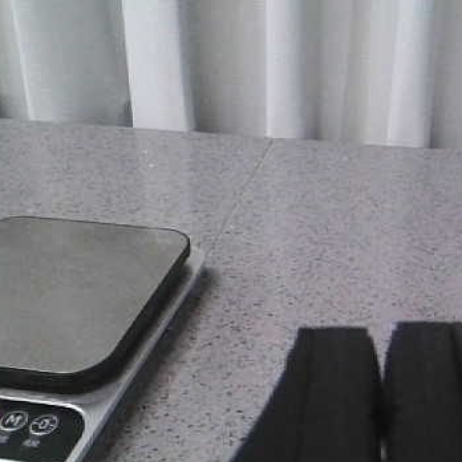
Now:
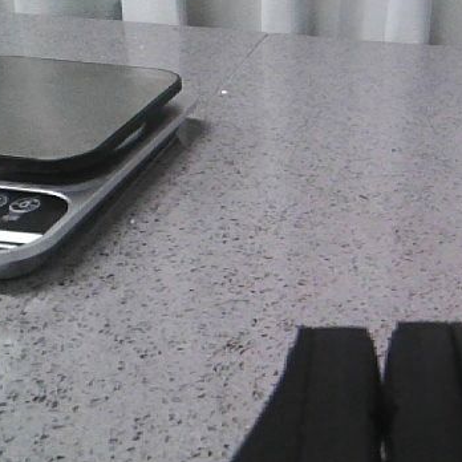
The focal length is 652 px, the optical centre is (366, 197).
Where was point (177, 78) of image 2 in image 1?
[187, 243]
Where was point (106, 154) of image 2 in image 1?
[120, 357]
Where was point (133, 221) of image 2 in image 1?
[145, 417]
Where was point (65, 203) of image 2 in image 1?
[82, 420]
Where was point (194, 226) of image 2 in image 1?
[202, 421]
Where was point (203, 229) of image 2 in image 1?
[211, 425]
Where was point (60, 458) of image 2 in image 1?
out of view
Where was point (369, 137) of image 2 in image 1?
[370, 285]
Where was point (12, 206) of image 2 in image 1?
[32, 427]
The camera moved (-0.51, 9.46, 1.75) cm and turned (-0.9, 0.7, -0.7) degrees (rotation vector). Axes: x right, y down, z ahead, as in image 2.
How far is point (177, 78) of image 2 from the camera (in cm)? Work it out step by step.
Same point in image 1: (187, 243)
Lens distortion: small
Corrected for the turn = (187, 243) rotated by (0.9, -0.7, 0.7) degrees = (178, 231)
Parallax in y = 231 − 78 = 153 px
Pixels from centre = 231 − 197 = 34 px
Depth = (focal length × move down − pixels from centre × move ahead) ÷ parallax = (652 × 9.46 − 34 × 1.75) ÷ 153 = (6167.92 − 59.5) ÷ 153 = 6108.42 ÷ 153 = 39.9 cm
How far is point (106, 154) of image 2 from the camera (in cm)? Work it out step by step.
Same point in image 1: (120, 357)
Lens distortion: small
Corrected for the turn = (120, 357) rotated by (0.9, -0.7, 0.7) degrees = (110, 344)
Parallax in y = 344 − 154 = 190 px
Pixels from centre = 344 − 197 = 147 px
Depth = (focal length × move down − pixels from centre × move ahead) ÷ parallax = (652 × 9.46 − 147 × 1.75) ÷ 190 = (6167.92 − 257.25) ÷ 190 = 5910.67 ÷ 190 = 31.1 cm
